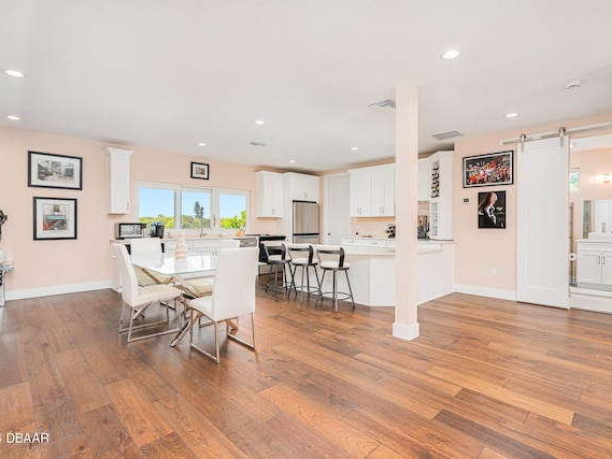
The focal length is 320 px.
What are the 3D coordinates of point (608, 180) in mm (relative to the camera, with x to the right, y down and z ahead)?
(5430, -889, 5791)

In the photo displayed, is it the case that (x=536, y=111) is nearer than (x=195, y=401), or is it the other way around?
(x=195, y=401)

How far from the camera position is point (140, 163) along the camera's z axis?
19.2 ft

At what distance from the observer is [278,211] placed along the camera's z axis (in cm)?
765

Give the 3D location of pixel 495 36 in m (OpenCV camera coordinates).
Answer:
(1.38, -1.41, 2.35)

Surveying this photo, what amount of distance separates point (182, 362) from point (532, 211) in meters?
4.86

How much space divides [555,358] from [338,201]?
5930 millimetres

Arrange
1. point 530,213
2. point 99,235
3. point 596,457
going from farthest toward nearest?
point 99,235, point 530,213, point 596,457

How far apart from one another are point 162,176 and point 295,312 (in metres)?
3.87

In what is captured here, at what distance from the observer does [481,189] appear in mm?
5067

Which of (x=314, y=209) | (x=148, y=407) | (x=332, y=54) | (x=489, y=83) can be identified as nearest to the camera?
(x=148, y=407)

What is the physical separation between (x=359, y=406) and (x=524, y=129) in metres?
4.58

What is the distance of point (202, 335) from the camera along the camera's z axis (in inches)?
130

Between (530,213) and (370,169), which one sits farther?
(370,169)

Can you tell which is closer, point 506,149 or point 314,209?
point 506,149

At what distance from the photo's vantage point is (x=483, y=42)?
2.44m

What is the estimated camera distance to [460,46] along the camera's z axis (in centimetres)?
250

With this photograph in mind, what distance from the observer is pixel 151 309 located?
435 centimetres

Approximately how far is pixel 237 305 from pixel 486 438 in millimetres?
1949

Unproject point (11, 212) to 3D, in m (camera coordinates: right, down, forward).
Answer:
(-4.27, -0.25, 4.67)

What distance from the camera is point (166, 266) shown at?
3.13 metres

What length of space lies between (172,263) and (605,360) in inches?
156

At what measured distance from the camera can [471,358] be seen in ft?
8.97
